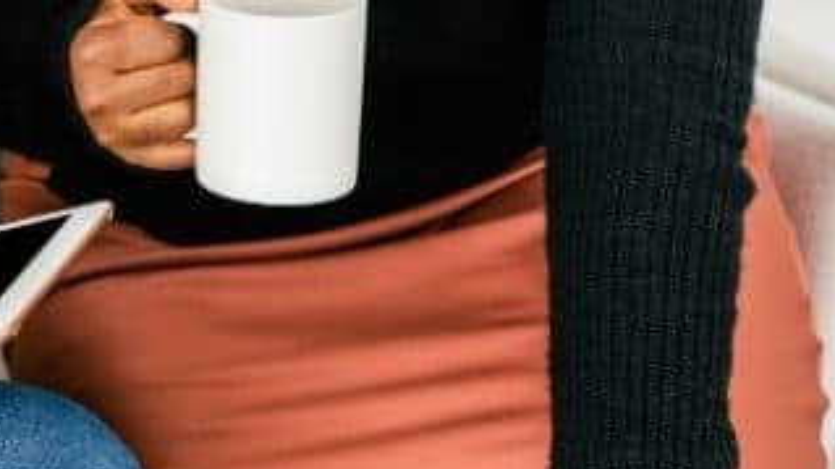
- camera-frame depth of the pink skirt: 2.08 meters
